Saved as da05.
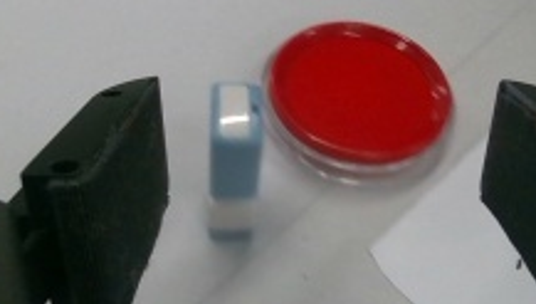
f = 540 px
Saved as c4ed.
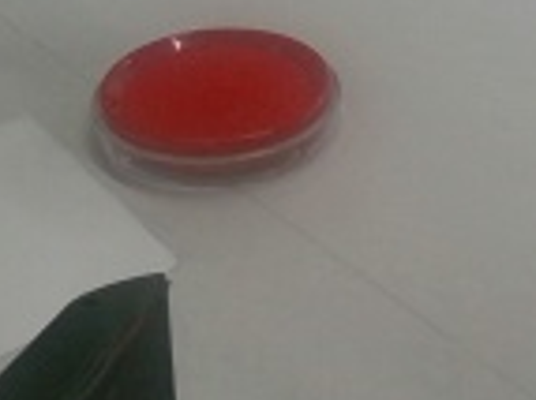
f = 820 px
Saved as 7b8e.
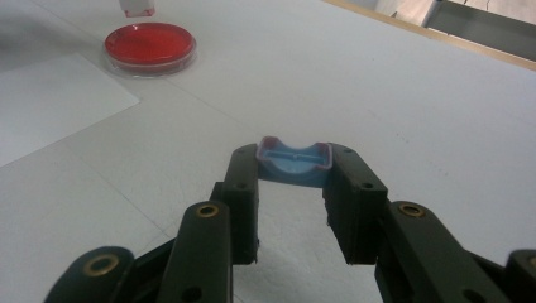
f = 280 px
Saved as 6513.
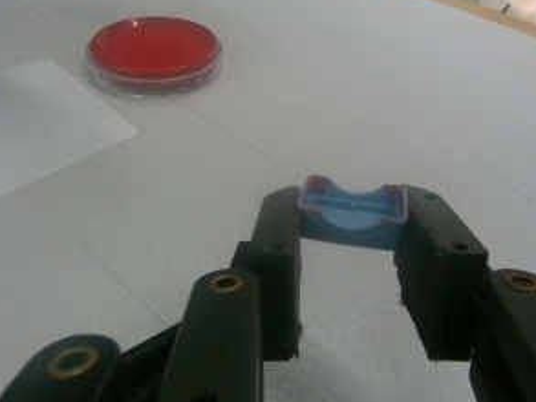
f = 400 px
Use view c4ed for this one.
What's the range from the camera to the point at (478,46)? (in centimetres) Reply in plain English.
Along the camera's viewing axis, the point at (478,46) is 31.4 cm out.
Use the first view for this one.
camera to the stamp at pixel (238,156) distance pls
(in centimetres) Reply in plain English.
The stamp at pixel (238,156) appears at a camera distance of 14.9 cm.
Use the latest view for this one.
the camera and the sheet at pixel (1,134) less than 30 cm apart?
Yep
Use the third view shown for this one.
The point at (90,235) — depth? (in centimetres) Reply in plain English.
The z-distance from the camera to the point at (90,235) is 13.6 cm.
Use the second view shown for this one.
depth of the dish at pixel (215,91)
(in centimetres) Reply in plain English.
The dish at pixel (215,91) sits 27.2 cm from the camera.
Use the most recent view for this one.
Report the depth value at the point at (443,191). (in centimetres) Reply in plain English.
The point at (443,191) has a depth from the camera of 19.3 cm.
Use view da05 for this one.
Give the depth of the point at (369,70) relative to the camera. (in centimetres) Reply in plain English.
The point at (369,70) is at a depth of 22.6 cm.
